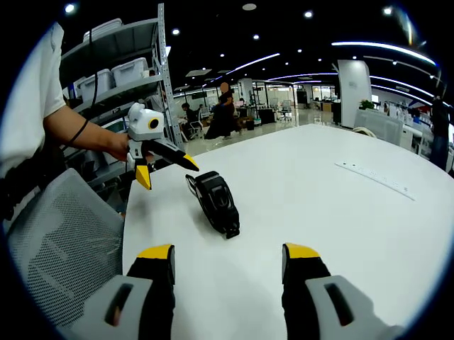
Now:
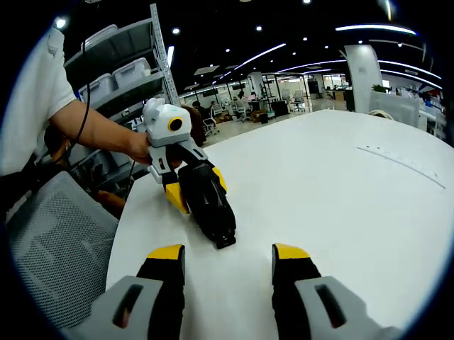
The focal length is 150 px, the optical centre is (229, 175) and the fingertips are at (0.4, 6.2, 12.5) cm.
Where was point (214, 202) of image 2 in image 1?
[225, 204]
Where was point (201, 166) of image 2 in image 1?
[215, 177]
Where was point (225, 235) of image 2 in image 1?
[232, 228]
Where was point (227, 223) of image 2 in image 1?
[233, 219]
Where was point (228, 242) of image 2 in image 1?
[234, 233]
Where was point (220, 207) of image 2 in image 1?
[229, 208]
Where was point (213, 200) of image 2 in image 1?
[225, 202]
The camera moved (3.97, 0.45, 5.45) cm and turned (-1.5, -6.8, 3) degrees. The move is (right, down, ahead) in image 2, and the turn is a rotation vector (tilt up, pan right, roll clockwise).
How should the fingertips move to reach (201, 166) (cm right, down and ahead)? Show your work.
In image 1: (215, 177)
Lens distortion: small
With the camera's turn undone = (215, 177) rotated by (1.5, 6.8, -3) degrees = (233, 173)
Disparity in x = 233 - 201 = 32 px
Pixels from centre = 233 - 229 = 4 px
Depth = (focal length * move right - pixels from centre * move ahead) / disparity = (150 * 3.97 - 4 * 5.45) / 32 = (595.5 - 21.8) / 32 = 573.7 / 32 = 17.9 cm
Right of the camera = (x - centre x) * depth / focal length = (201 - 229) * 17.9 / 150 = -3.3 cm
Down from the camera = (y - centre y) * depth / focal length = (166 - 175) * 17.9 / 150 = -1.1 cm
From the fingertips = (right, down, depth) - fingertips = (-3.3, -1.1, 17.9) - (0.4, 6.2, 12.5) = (-3.7, -7.3, 5.4) cm
Between the fingers? no
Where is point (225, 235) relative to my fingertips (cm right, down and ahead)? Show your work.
In image 1: (232, 228)
Lens distortion: small
With the camera's turn undone = (232, 228) rotated by (1.5, 6.8, -3) degrees = (253, 223)
Disparity in x = 253 - 225 = 28 px
Pixels from centre = 253 - 229 = 24 px
Depth = (focal length * move right - pixels from centre * move ahead) / disparity = (150 * 3.97 - 24 * 5.45) / 28 = (595.5 - 130.8) / 28 = 464.7 / 28 = 16.6 cm
Right of the camera: about -0.4 cm
Down from the camera: about 7.0 cm
From the fingertips = (right, down, depth) - fingertips = (-0.4, 7.0, 16.6) - (0.4, 6.2, 12.5) = (-0.8, 0.8, 4.1) cm
Between the fingers? no
